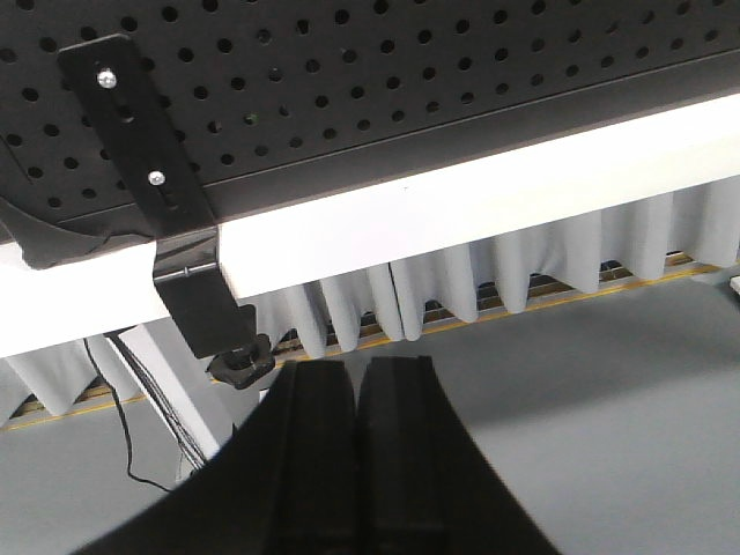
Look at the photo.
From the lens, the surface at [200, 26] is about 231 millimetres away.
As far as I can tell, the surface at [68, 86] is 241 millimetres from the camera.
The extra depth of the surface at [82, 115] over the surface at [382, 487] is 171 millimetres.
From the viewpoint of this photo, the surface at [411, 310] is 1263 millimetres away.
The depth of the surface at [112, 161] is 256 millimetres.
Measured point to point, the surface at [411, 310] and the surface at [382, 487] are 1198 millimetres apart.
In this image, the depth of the surface at [152, 272] is roughly 269 millimetres.
